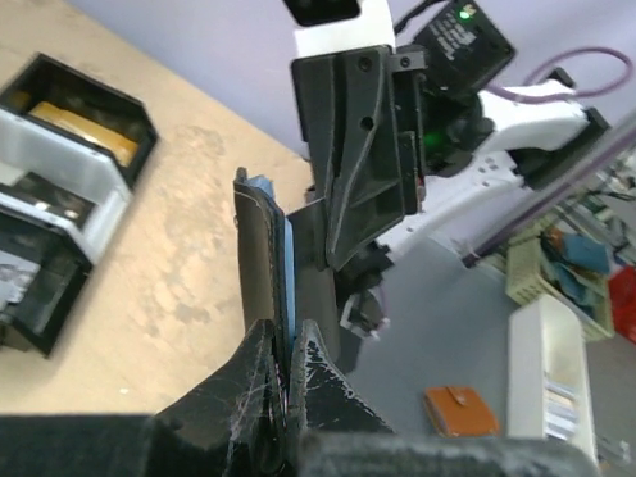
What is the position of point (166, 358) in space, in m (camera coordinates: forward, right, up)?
(0.588, -0.181, -0.142)

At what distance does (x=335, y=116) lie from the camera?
27.8 centimetres

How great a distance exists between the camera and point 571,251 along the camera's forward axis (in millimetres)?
1067

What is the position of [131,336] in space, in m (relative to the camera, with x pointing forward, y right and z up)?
(0.582, -0.220, -0.115)

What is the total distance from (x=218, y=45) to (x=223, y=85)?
73 mm

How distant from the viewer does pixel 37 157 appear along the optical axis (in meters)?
0.608

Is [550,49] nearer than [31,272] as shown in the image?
No

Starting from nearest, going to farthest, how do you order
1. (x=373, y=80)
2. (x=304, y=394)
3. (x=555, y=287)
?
(x=304, y=394) → (x=373, y=80) → (x=555, y=287)

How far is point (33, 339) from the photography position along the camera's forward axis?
479mm

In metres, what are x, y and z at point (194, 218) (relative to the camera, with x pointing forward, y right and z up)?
(0.725, -0.180, 0.029)

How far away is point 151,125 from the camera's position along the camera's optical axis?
2.331 ft

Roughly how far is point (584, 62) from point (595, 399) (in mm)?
2116

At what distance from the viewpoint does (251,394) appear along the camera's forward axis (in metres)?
0.089

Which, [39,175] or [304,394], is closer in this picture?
[304,394]

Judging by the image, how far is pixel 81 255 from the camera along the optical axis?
552mm

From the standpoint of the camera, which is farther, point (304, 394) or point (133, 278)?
point (133, 278)

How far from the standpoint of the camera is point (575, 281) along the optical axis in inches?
39.90

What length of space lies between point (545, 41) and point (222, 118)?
0.528 metres

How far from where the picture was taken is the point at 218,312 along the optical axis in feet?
2.163

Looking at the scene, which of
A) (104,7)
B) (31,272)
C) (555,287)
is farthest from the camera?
(555,287)

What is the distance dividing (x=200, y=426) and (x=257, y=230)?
94 millimetres

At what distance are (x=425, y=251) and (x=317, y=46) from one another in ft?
2.300

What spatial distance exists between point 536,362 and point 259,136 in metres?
0.613
